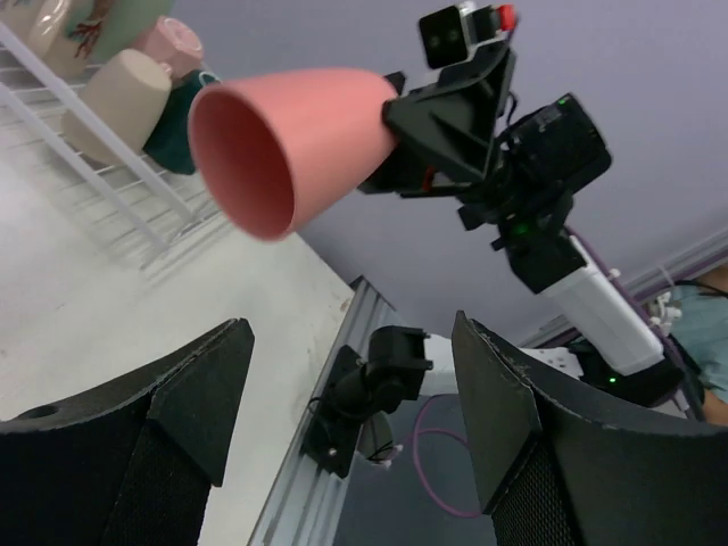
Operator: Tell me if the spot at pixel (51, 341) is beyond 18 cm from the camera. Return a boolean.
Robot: True
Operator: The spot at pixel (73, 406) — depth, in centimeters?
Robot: About 7.6 cm.
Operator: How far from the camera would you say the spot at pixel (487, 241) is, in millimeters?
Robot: The spot at pixel (487, 241) sits about 779 mm away.
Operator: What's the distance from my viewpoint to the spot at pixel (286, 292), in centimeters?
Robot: Depth: 66.4 cm.
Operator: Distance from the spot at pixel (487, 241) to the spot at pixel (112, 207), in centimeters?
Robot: About 57.2 cm, straight-line.
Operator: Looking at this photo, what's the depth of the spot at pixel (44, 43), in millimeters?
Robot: It's 443 mm away.
